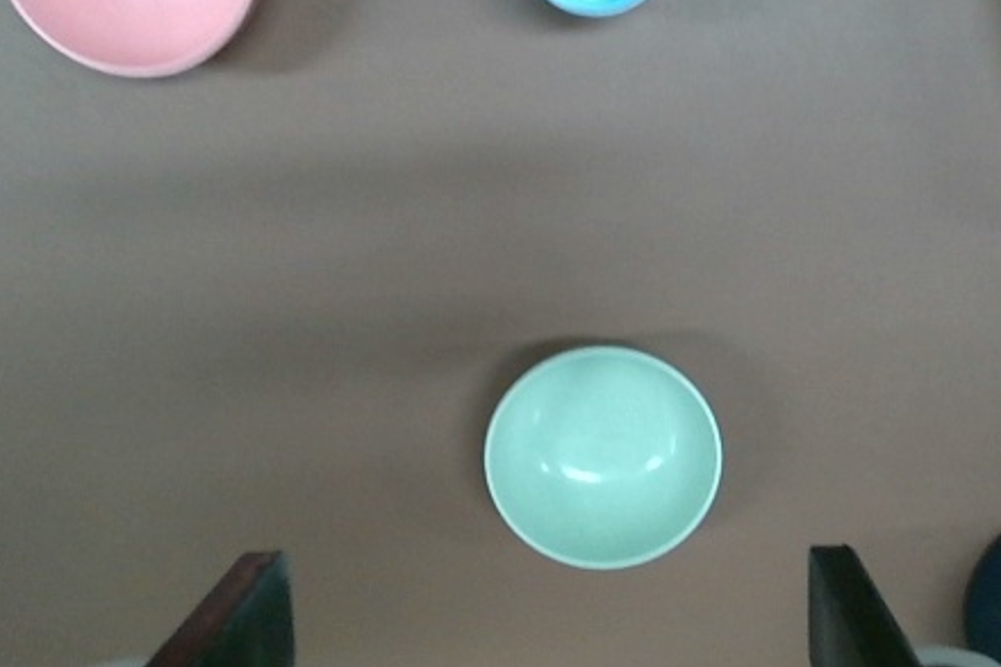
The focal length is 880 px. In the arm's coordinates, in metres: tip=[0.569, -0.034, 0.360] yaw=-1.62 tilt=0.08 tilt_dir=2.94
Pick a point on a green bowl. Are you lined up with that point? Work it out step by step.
Green bowl: at (601, 449)
Going straight down, the gripper lands at: (594, 217)
Error right in the image ≈ 0.003 m
Error up in the image ≈ -0.146 m
Image right, in the arm's axes = (cos(yaw), sin(yaw)) = (cos(-1.62), sin(-1.62)) = (-0.049, -0.999)
Image up, in the arm's axes = (-sin(yaw), cos(yaw)) = (0.999, -0.049)
Move = error right * image right + error up * image up = 0.003 * (-0.049, -0.999) + (-0.146) * (0.999, -0.049) = (-0.146, 0.004) m
Goal = tip + move = (0.569, -0.034) + (-0.146, 0.004) = (0.423, -0.030) m
Distance to move = sqrt((-0.146)^2 + 0.004^2) = 0.146 m
Lined up (within 0.02 m)? 0.146 >= 0.02, so no
